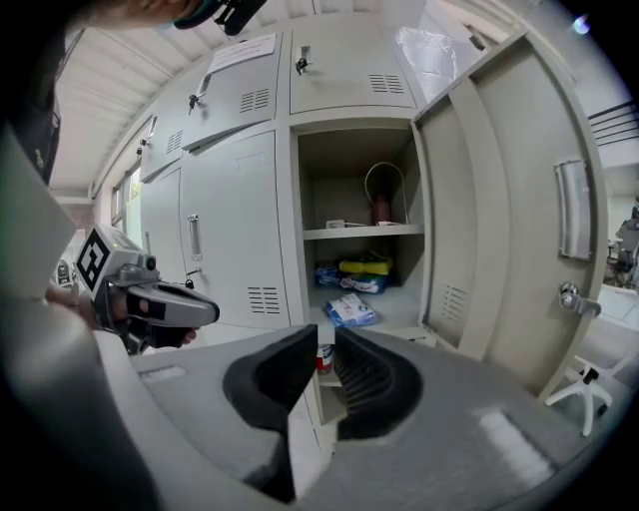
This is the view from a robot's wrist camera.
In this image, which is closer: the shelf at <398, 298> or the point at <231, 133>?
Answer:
point at <231, 133>
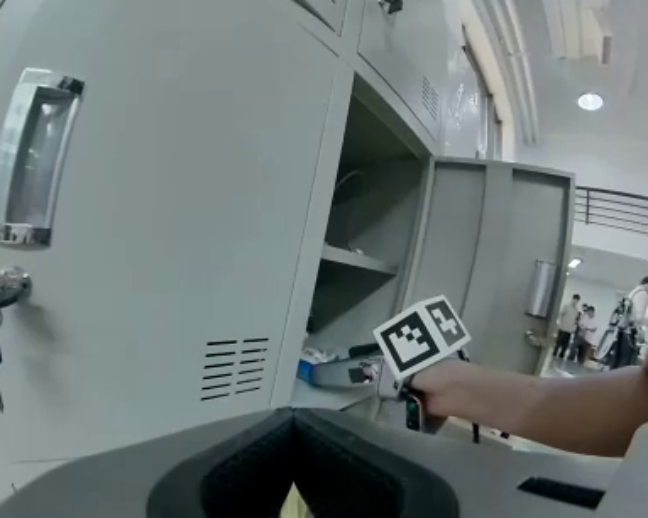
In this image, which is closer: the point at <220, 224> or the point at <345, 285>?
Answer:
point at <220, 224>
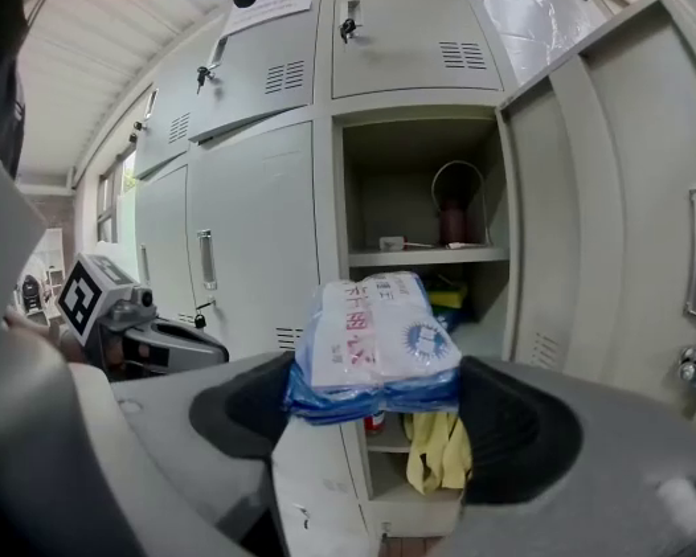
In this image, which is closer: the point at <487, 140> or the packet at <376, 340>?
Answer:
packet at <376, 340>
